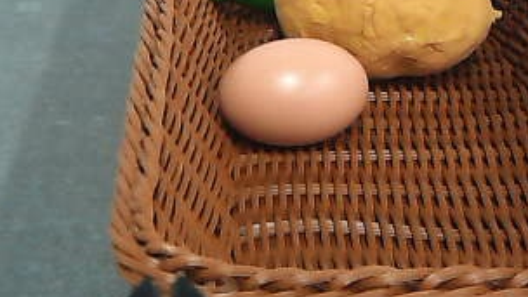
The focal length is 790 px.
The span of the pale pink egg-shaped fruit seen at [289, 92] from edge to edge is 0.059 m.
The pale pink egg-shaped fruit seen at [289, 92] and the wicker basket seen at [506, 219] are 0.090 m apart.
